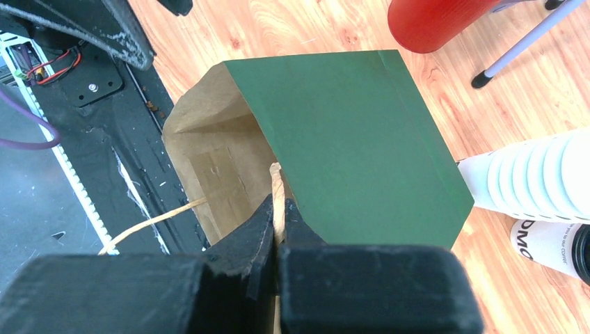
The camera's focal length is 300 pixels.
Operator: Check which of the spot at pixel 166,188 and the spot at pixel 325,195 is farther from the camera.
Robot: spot at pixel 166,188
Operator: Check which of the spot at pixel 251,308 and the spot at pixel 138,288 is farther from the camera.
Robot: spot at pixel 251,308
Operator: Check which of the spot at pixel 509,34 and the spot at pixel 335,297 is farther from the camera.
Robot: spot at pixel 509,34
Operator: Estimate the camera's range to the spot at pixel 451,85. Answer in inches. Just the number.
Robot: 18.1
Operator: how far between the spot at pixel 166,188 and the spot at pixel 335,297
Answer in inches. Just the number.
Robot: 16.1
